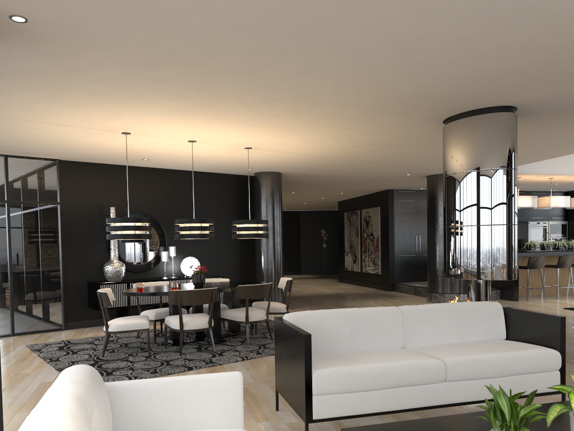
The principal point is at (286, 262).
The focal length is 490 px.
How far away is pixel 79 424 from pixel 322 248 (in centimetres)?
1959

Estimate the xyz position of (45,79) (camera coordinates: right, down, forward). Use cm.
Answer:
(-202, -154, 414)

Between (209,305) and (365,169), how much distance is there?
4595 mm

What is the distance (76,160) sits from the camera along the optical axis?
8.04 metres

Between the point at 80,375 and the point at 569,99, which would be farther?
the point at 569,99

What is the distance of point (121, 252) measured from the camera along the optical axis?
8.53 m

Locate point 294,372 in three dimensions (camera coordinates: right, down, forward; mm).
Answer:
(52, 750, 3378)

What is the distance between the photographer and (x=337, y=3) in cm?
293

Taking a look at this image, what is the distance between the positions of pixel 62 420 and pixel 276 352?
2.54 meters

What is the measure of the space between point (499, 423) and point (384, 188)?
1147 cm

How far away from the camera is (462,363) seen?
11.3 ft

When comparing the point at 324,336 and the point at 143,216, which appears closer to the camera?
the point at 324,336

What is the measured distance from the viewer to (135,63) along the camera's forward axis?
381cm

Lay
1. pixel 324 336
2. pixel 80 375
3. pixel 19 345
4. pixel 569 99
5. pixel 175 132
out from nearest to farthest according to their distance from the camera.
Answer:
pixel 80 375
pixel 324 336
pixel 569 99
pixel 175 132
pixel 19 345

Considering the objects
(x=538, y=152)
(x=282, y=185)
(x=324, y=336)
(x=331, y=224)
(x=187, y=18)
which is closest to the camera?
(x=187, y=18)

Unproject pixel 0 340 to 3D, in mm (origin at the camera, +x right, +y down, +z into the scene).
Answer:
(-4143, 1127, 7164)

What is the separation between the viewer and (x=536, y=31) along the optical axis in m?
3.36

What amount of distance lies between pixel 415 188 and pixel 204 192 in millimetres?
6180

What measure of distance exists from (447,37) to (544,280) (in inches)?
368

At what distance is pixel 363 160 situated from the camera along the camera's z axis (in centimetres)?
856

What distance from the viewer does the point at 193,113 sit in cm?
528

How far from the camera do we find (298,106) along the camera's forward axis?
201 inches

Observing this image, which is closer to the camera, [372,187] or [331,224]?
[372,187]
